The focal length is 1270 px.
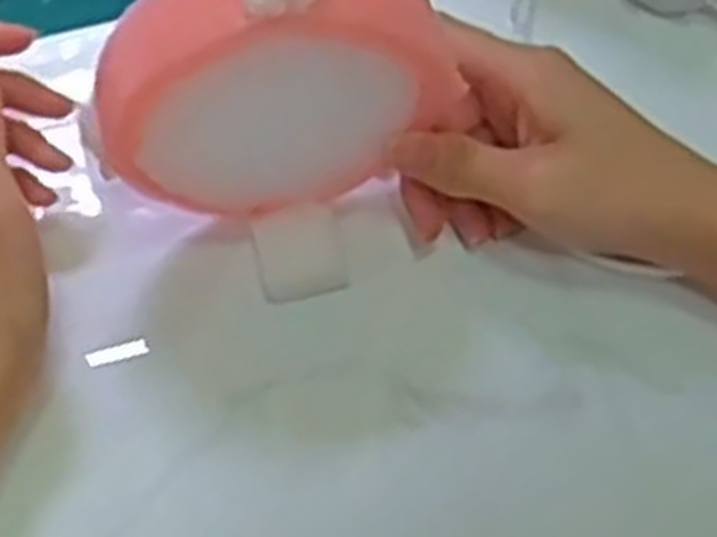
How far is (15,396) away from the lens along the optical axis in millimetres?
365

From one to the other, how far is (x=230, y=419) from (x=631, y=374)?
13.1cm

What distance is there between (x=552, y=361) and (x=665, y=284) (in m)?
0.049

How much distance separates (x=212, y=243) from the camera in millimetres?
432

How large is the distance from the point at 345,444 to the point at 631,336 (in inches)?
3.97

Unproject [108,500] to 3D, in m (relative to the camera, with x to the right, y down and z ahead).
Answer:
(-0.080, 0.074, 0.401)

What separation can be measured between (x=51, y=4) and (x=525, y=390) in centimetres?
22.8

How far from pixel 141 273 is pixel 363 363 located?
0.081m

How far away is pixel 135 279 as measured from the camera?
42.3cm

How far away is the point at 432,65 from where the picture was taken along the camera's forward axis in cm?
36.5

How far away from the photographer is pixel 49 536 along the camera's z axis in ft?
1.295

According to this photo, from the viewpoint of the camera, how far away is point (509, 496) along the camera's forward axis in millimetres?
411

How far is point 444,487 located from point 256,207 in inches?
4.33

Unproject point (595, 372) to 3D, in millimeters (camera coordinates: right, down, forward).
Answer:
(77, 34, 417)

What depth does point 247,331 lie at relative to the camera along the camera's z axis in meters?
0.420

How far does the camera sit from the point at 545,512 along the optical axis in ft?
1.343

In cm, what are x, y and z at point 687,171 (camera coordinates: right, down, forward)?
(10.1, -2.9, 39.6)

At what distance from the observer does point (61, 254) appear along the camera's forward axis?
430 millimetres
